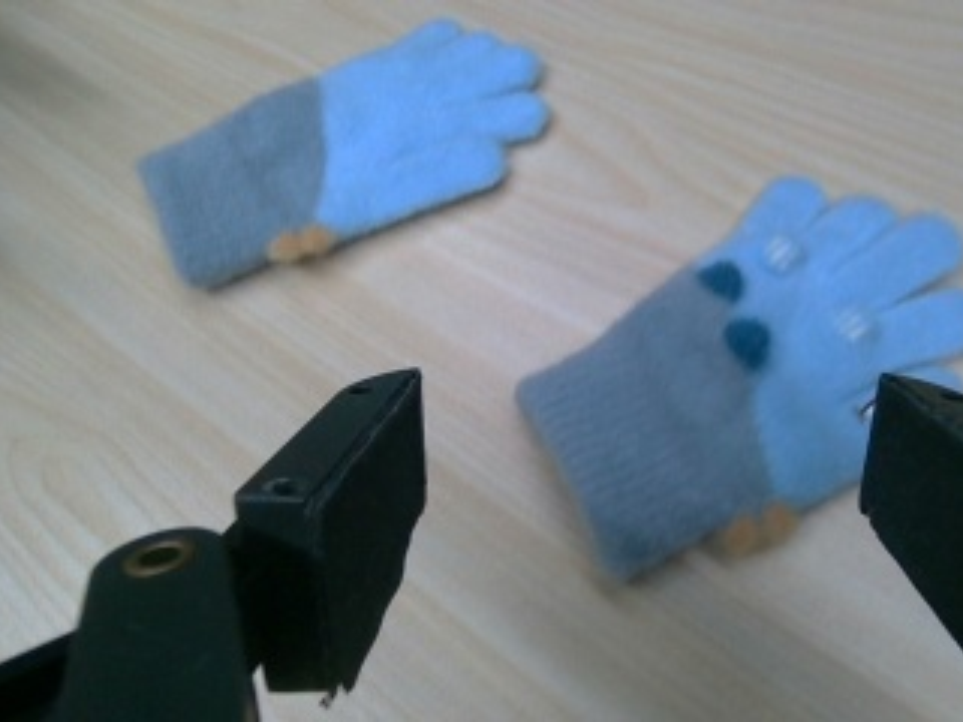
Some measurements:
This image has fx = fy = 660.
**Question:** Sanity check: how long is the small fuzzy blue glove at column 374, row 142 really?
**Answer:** 13.3 centimetres

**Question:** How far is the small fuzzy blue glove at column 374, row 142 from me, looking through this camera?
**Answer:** 21.6 centimetres

